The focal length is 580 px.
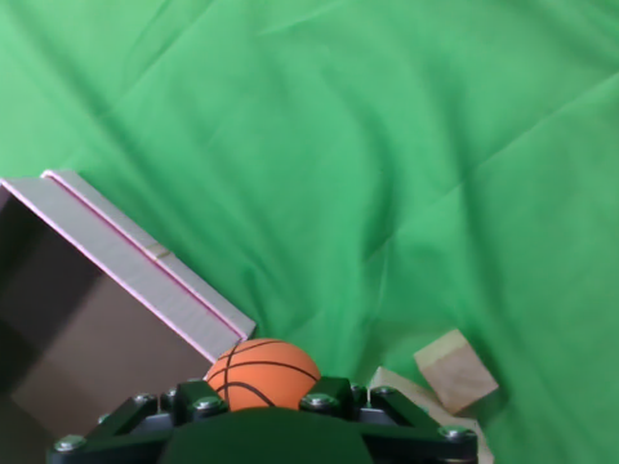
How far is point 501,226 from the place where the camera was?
0.346 m

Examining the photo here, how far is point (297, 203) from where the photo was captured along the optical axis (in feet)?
1.157

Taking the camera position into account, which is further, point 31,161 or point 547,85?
point 31,161

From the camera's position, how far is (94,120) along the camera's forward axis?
0.355m

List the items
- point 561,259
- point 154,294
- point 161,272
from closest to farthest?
1. point 154,294
2. point 161,272
3. point 561,259

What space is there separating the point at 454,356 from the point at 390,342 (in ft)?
0.135

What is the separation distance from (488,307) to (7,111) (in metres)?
0.319

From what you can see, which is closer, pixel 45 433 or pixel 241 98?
pixel 241 98

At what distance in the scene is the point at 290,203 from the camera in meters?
0.353

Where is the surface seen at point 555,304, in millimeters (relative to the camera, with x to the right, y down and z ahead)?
(141, 42, 348)

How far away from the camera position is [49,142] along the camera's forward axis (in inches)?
14.13

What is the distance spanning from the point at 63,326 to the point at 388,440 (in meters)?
0.300

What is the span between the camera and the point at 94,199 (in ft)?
1.096

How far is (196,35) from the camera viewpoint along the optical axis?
0.348m

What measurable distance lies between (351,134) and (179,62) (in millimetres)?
113

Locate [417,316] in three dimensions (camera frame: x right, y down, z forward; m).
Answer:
(0.064, 0.050, 0.353)

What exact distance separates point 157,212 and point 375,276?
139 mm

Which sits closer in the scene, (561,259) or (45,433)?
(561,259)

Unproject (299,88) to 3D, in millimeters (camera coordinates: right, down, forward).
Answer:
(-6, -86, 347)

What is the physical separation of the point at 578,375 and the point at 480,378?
6.6cm

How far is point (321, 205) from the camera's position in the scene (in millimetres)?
351

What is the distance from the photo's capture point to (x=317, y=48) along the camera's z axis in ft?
1.130

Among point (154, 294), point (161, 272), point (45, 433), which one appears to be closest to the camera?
point (154, 294)
